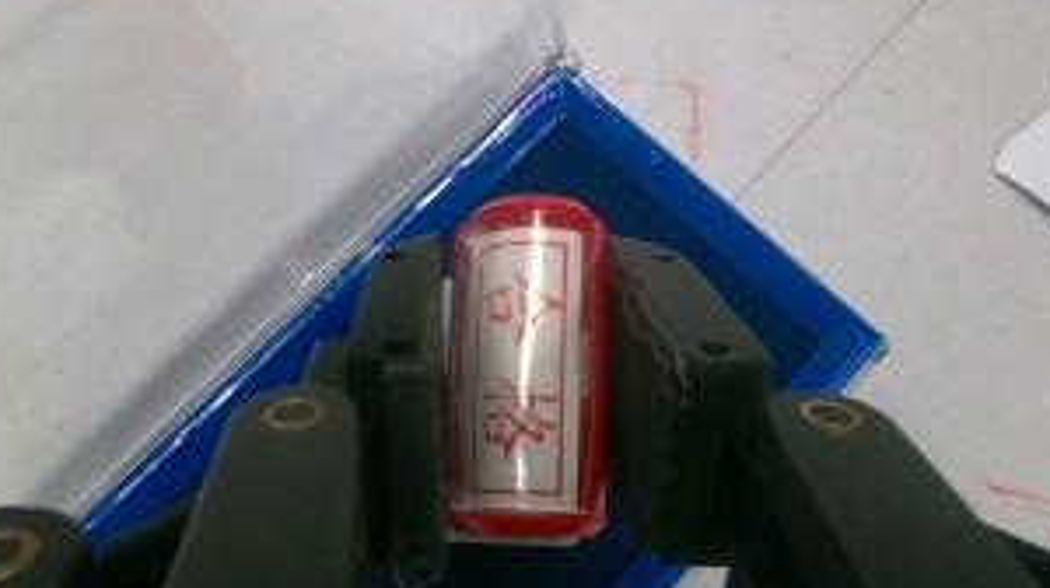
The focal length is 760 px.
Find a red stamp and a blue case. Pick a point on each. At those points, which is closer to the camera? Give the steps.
Red stamp: pixel (526, 376), depth ≈ 10.0 cm
Blue case: pixel (796, 330), depth ≈ 14.3 cm
Compare the depths: 10.0 < 14.3
Closer: red stamp
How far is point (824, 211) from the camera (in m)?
0.163
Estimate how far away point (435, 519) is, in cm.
8.9
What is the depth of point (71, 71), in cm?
16.4
